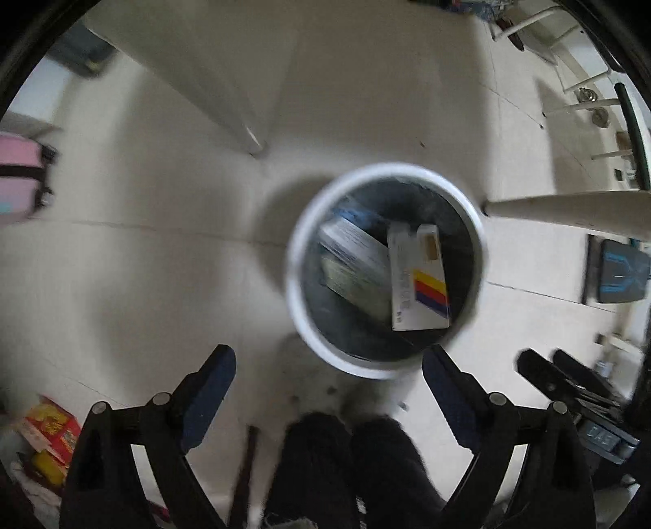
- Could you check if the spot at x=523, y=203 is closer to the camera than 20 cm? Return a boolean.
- false
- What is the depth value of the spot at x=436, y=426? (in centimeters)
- ~66.3 cm
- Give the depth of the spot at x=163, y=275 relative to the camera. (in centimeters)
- ~49.4 cm
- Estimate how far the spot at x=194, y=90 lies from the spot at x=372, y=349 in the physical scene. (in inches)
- ~14.8 in
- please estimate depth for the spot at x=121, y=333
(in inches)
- ~20.1 in
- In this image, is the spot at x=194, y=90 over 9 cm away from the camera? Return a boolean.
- true
